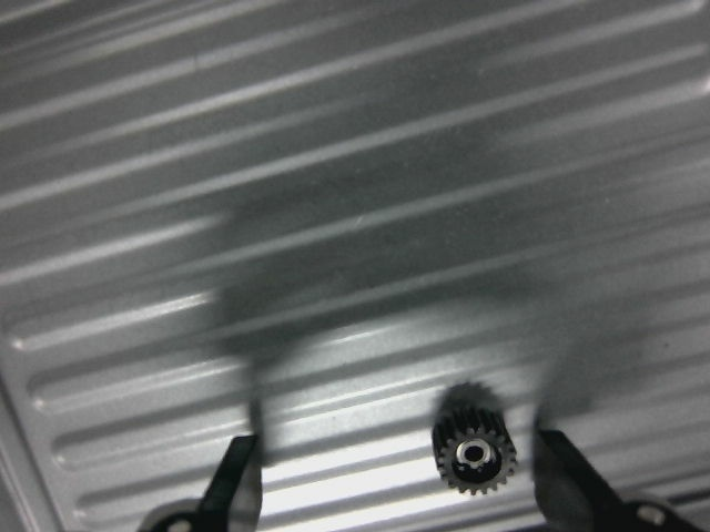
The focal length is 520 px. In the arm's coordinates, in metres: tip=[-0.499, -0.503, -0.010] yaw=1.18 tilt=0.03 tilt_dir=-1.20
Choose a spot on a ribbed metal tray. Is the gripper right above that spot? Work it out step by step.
Ribbed metal tray: pixel (334, 167)
Spot straight below the gripper: (395, 451)
Gap right in the picture ≈ -0.015 m
Gap up in the picture ≈ 0.087 m
Picture right, in the arm's axes = (cos(yaw), sin(yaw)) = (cos(1.18), sin(1.18)) = (0.381, 0.925)
Picture up, in the arm's axes = (-sin(yaw), cos(yaw)) = (-0.925, 0.381)
Move = gap right · picture right + gap up · picture up = -0.015 · (0.381, 0.925) + 0.087 · (-0.925, 0.381) = (-0.086, 0.019) m
Goal = tip + move = (-0.499, -0.503) + (-0.086, 0.019) = (-0.585, -0.484) m
Length of the move = √((-0.086)² + 0.019²) = 0.088 m
Lined up (within 0.02 m)? 0.088 ≥ 0.02, so no
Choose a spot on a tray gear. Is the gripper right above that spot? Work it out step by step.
Tray gear: pixel (475, 452)
Spot straight below the gripper: (395, 451)
Gap right in the picture ≈ 0.021 m
Gap up in the picture ≈ 0.009 m
Picture right, in the arm's axes = (cos(yaw), sin(yaw)) = (cos(1.18), sin(1.18)) = (0.381, 0.925)
Picture up, in the arm's axes = (-sin(yaw), cos(yaw)) = (-0.925, 0.381)
Move = gap right · picture right + gap up · picture up = 0.021 · (0.381, 0.925) + 0.009 · (-0.925, 0.381) = (0.000, 0.023) m
Goal = tip + move = (-0.499, -0.503) + (0.000, 0.023) = (-0.499, -0.480) m
Length of the move = √(0.000² + 0.023²) = 0.023 m
Lined up (within 0.02 m)? 0.023 ≥ 0.02, so no
